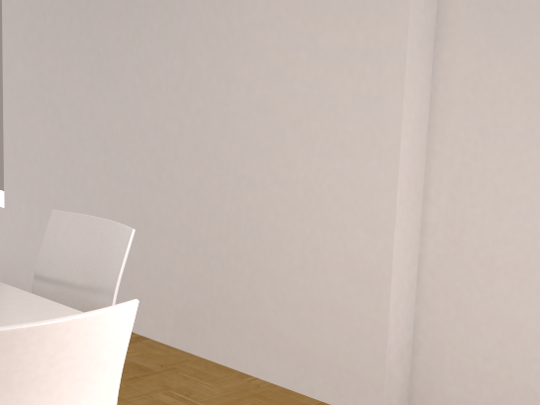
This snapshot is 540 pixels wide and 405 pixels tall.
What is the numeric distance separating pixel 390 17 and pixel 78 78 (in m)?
2.28

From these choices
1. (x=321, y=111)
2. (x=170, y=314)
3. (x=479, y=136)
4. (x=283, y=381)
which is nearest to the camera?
(x=479, y=136)

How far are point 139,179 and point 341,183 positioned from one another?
1.45 meters

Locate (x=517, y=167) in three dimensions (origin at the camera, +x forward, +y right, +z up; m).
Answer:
(3.37, 0.97, 0.14)

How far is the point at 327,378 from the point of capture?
3.92 meters

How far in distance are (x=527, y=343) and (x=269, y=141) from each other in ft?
4.94

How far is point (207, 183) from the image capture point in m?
4.44

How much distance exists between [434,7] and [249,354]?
186 centimetres

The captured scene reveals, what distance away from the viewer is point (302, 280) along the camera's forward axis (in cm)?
400

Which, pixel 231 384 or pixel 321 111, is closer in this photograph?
pixel 321 111

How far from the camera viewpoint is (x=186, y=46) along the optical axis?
4488 mm

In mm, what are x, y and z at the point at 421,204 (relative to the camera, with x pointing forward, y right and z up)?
(3706, 647, -8)

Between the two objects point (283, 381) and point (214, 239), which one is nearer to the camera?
point (283, 381)

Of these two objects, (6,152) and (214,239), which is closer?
(214,239)

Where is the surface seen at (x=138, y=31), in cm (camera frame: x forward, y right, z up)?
(476, -68, 90)

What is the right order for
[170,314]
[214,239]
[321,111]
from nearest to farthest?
[321,111] < [214,239] < [170,314]

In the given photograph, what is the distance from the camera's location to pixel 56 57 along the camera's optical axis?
5.35 m

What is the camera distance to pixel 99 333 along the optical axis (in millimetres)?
1843

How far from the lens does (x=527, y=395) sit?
3381 millimetres

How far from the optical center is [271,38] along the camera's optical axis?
405 centimetres

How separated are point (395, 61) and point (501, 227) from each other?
31.2 inches

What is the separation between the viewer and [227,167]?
4320mm

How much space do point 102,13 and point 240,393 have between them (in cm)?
228
